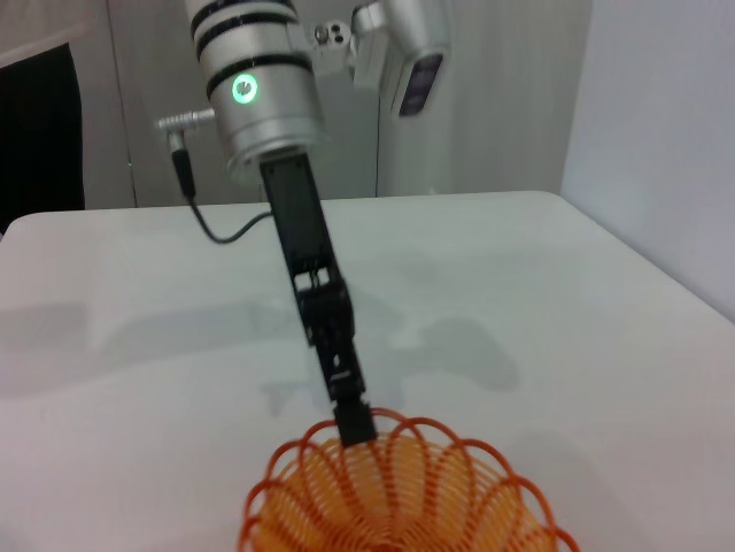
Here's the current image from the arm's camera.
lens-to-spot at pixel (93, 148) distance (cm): 176.3
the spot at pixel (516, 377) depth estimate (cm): 50.1
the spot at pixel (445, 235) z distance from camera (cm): 72.1
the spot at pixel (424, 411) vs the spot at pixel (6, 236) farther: spot at pixel (6, 236)
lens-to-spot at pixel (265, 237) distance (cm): 68.6
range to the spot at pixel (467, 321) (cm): 56.6
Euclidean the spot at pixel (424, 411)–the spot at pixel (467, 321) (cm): 12.6
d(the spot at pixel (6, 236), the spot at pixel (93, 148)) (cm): 120.5
